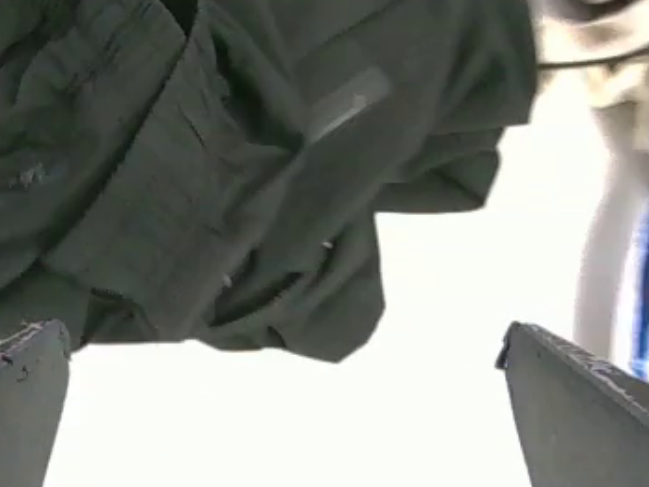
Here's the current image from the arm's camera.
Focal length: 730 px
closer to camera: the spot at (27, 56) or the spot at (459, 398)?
spot at (27, 56)
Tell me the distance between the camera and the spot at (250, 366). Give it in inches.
13.8
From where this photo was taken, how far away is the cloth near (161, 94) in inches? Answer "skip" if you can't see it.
10.0
